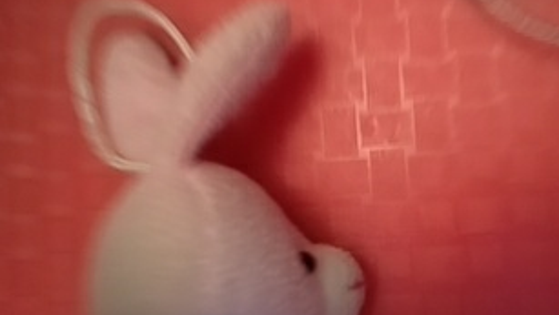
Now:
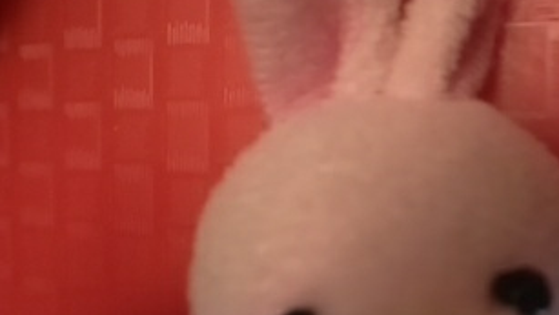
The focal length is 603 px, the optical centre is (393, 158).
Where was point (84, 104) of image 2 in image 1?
out of view
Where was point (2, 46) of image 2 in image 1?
out of view
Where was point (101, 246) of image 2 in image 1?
out of view
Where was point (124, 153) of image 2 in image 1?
out of view
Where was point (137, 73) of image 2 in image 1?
out of view
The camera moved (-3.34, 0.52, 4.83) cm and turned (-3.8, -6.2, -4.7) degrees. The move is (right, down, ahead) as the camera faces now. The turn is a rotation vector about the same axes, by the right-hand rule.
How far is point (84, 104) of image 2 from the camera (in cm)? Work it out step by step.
Same point in image 1: out of view, so can't triangulate
Depth ≈ 8.1 cm
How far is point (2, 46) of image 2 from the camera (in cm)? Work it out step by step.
Same point in image 1: out of view, so can't triangulate
Depth ≈ 8.4 cm
